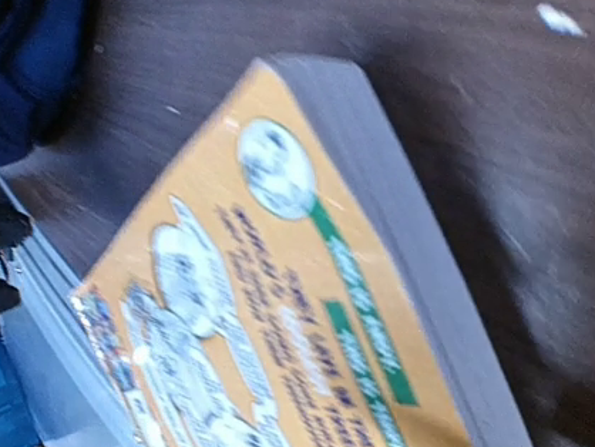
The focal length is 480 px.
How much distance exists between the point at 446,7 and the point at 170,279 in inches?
4.68

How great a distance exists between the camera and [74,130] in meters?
0.27

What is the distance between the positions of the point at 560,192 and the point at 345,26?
0.07m

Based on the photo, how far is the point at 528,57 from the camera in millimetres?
88

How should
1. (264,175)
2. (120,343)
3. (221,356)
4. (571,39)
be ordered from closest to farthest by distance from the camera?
(571,39) < (264,175) < (221,356) < (120,343)

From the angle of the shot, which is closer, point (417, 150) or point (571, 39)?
point (571, 39)

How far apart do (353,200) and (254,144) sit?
0.094 feet

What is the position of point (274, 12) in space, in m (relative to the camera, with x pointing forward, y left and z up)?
(0.137, 0.008, 0.064)

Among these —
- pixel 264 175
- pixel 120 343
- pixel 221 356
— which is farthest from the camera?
pixel 120 343

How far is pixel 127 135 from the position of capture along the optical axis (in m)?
0.22

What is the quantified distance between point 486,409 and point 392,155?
0.06 meters

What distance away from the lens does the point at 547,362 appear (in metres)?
0.10

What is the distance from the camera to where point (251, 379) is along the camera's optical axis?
137mm

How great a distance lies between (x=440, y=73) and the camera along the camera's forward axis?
0.10 metres

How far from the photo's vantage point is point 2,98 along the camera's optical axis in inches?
9.41

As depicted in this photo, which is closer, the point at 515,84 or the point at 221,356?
the point at 515,84

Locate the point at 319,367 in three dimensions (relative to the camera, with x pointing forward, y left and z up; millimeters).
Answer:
(116, -5, -36)

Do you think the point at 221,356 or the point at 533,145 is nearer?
the point at 533,145

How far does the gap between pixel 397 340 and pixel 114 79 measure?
7.56 inches

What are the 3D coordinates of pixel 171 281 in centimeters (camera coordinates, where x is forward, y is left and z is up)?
(15.9, 4.3, -1.9)

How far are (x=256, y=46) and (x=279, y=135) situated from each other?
0.188 feet

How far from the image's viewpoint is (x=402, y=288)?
0.308ft

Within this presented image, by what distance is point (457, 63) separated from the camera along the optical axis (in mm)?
100
